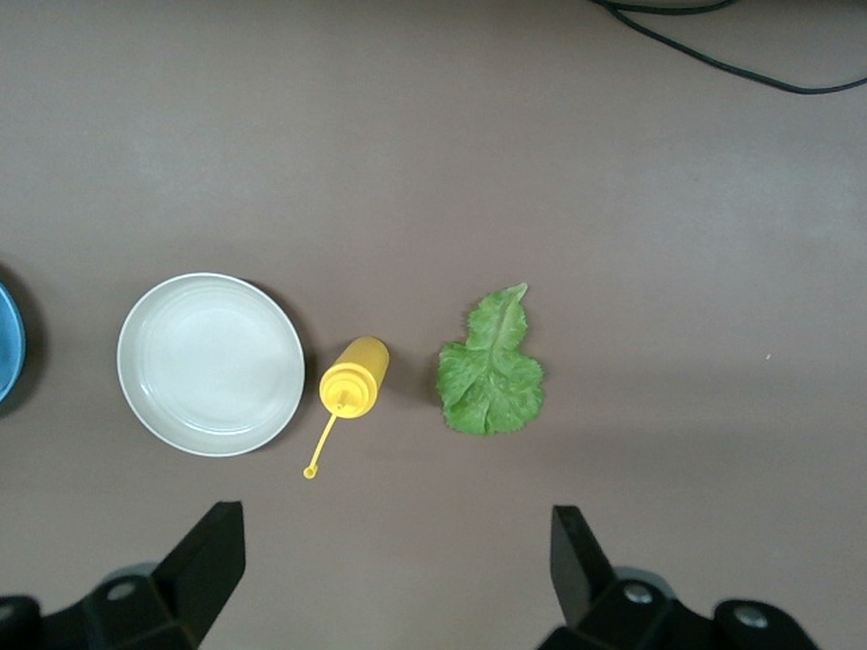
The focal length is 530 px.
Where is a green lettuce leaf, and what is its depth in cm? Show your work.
Location: (489, 385)
Opposite edges: (476, 309), (500, 432)
Size in the image = sqrt((500 - 476)^2 + (432 - 309)^2) = 125 px
Real size ≈ 13.9 cm
Depth = focal length * real size / size in the image = 530 * 13.9 / 125 = 58.9 cm
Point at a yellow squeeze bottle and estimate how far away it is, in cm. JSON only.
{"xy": [350, 385], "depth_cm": 42.1}
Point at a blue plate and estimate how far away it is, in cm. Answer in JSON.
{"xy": [10, 317], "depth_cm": 54.6}
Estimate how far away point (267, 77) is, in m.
0.53
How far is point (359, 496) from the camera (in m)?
0.60
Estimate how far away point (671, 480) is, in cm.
59.1
